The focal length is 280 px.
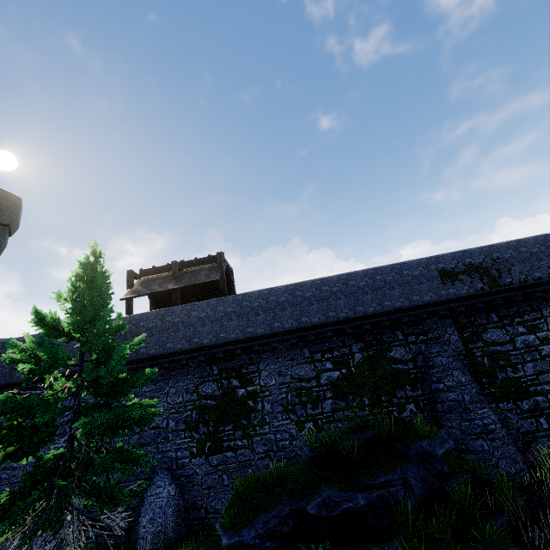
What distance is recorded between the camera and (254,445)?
13430 mm

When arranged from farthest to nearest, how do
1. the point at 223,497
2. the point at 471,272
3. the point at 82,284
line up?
the point at 471,272 > the point at 223,497 > the point at 82,284

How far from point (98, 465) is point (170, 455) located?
28.2 ft

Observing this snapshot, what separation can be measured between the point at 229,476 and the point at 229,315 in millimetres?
7657

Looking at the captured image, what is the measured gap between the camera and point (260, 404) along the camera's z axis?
14039mm

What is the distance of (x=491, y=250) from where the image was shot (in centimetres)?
1515

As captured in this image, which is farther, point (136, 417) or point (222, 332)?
point (222, 332)

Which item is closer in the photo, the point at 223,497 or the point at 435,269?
the point at 223,497

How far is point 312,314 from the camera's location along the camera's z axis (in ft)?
48.8

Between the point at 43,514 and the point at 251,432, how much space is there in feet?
29.8

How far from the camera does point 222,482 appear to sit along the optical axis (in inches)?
513

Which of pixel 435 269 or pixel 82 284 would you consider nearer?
pixel 82 284

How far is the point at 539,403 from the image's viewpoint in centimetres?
1291

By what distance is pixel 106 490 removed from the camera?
7.47m

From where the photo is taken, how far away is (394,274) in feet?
49.9

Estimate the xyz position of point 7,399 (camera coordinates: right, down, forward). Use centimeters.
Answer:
(-609, 283, 626)

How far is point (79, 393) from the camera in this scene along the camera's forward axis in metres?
7.89

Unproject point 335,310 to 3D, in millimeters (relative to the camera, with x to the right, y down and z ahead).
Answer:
(3267, 1923, 14828)

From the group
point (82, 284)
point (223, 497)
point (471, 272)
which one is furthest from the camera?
point (471, 272)

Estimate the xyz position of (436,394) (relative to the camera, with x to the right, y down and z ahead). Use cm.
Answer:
(765, 565, 1305)

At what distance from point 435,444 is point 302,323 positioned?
24.4 ft

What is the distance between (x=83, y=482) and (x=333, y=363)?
35.5ft

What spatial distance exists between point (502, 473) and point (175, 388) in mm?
14769
